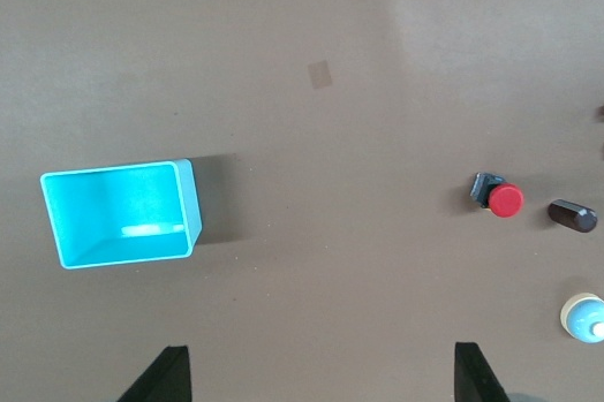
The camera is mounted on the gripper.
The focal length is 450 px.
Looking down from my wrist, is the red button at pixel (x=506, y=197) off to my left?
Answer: No
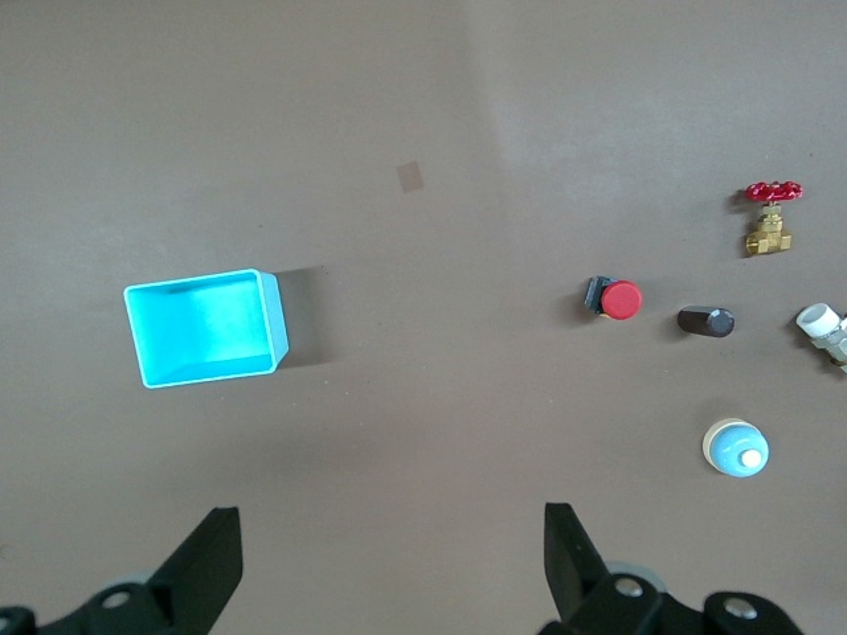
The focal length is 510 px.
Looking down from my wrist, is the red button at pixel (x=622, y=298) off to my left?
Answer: No
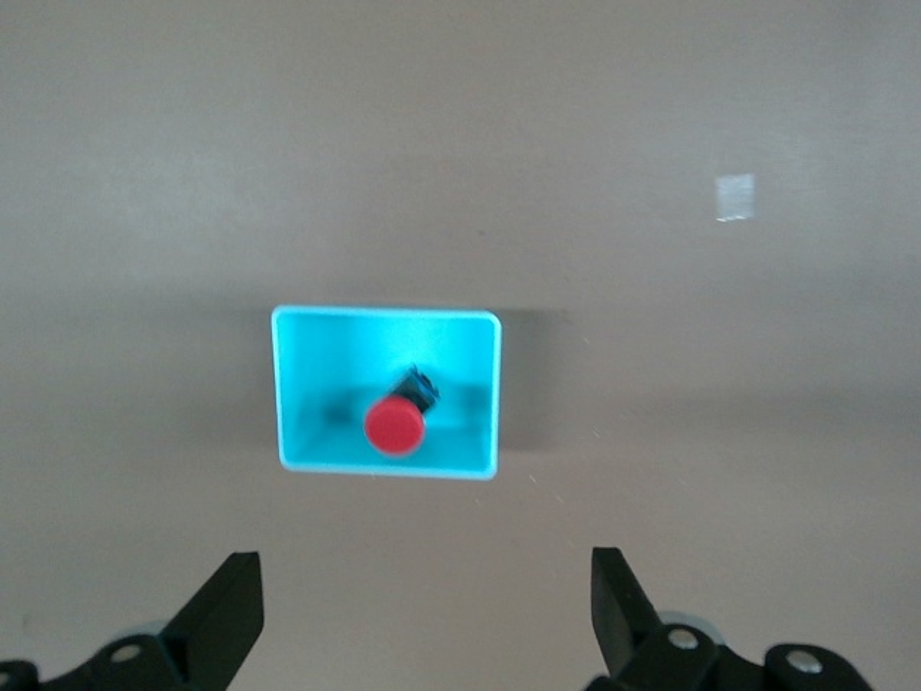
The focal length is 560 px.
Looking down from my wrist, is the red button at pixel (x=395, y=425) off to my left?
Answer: Yes
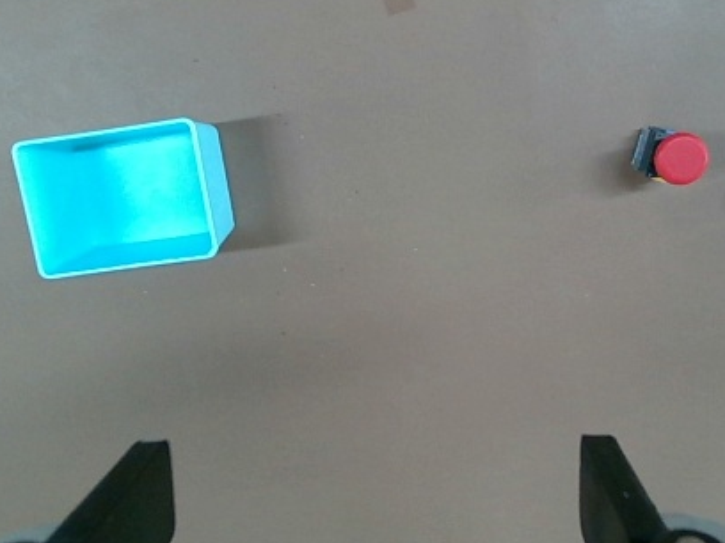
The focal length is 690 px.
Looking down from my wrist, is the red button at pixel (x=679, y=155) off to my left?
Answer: No
